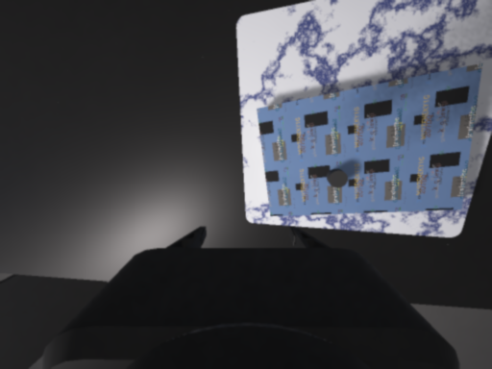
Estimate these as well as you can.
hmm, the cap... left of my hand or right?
Right
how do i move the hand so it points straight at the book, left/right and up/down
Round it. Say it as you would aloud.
Fourteen centimetres to the right / seven centimetres up
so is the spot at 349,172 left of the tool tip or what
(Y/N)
N
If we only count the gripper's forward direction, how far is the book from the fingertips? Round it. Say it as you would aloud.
Seven centimetres
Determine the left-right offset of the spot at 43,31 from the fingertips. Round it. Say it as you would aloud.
Thirty-two centimetres to the left
